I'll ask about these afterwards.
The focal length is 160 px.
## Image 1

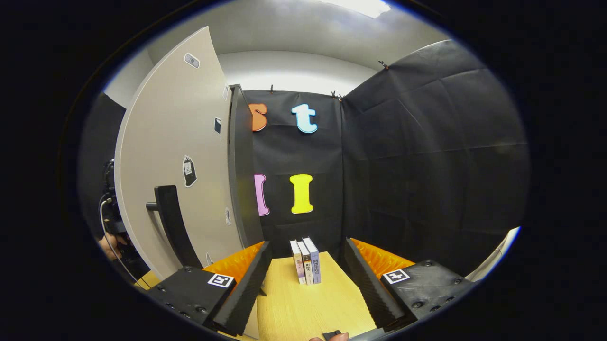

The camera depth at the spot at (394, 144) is 62.1 cm.
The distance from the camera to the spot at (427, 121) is 42.1 cm.
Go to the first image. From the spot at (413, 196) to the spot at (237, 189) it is 65.7 cm.
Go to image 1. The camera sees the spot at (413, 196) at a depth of 51.6 cm.
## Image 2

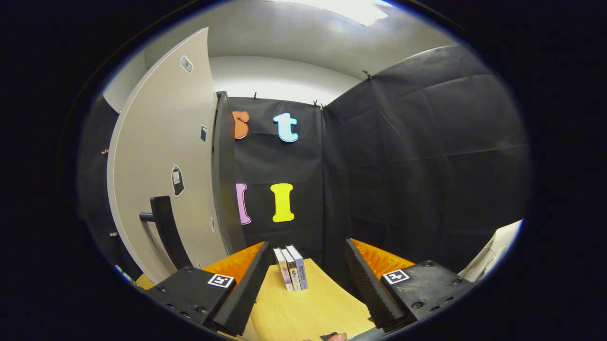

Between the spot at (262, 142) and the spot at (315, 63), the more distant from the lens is the spot at (315, 63).
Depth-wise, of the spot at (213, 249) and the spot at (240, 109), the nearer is the spot at (213, 249).
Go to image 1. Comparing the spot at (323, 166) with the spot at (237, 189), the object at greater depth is the spot at (323, 166).
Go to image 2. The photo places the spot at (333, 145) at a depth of 100.8 cm.
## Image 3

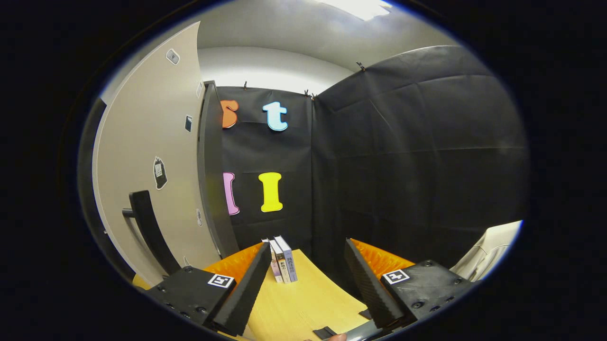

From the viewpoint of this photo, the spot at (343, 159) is 82.8 cm away.
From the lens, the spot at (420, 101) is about 40.1 cm away.
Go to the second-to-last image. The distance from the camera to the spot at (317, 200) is 108.1 cm.
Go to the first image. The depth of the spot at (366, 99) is 77.0 cm.
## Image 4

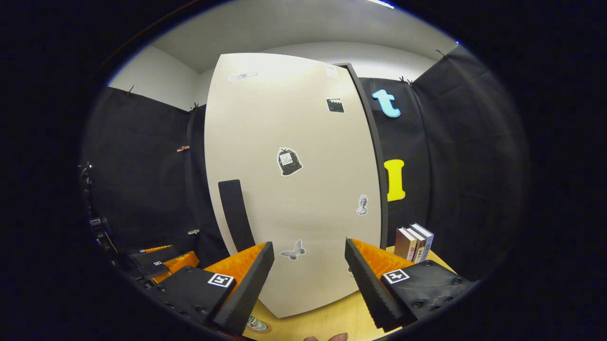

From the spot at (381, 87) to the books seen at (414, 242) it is 109.8 cm.
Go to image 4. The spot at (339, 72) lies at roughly 31.3 cm from the camera.
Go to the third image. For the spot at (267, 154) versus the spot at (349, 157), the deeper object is the spot at (267, 154).
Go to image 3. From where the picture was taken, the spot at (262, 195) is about 94.4 cm away.
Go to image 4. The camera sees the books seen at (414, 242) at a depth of 39.9 cm.
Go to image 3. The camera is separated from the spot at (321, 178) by 101.7 cm.
